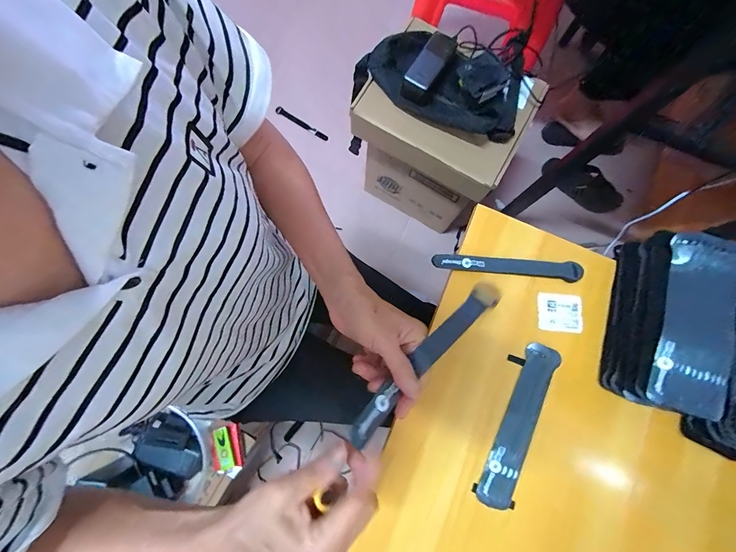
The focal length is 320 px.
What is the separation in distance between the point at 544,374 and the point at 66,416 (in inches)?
17.90

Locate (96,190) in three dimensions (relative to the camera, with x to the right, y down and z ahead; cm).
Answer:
(-12.3, -3.9, 14.3)

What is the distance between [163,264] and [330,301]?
143 millimetres

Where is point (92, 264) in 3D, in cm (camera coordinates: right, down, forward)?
(-13.8, -0.6, 15.8)

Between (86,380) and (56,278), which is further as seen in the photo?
(86,380)

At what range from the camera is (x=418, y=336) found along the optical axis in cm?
28.4

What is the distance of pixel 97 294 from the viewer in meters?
0.160

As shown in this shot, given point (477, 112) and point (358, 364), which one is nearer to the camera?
point (358, 364)

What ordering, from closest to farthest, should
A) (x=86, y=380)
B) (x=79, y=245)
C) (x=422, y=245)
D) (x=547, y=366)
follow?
1. (x=79, y=245)
2. (x=86, y=380)
3. (x=547, y=366)
4. (x=422, y=245)

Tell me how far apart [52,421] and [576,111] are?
1.297m

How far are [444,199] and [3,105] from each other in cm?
75.7

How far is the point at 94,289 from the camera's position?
0.527 feet

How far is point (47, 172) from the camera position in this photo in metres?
0.134

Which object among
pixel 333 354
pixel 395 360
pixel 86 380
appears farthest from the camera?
pixel 333 354

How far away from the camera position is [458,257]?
1.390 feet

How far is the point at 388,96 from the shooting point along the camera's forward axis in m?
0.646

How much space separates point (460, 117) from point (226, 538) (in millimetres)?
695

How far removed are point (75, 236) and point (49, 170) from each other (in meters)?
0.030

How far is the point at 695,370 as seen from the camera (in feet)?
1.134

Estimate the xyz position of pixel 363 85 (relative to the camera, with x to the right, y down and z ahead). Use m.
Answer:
(-0.010, -0.390, 0.649)

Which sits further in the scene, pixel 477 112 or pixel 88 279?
pixel 477 112

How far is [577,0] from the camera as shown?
1.948 feet

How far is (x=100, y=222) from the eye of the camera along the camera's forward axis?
15.0 cm
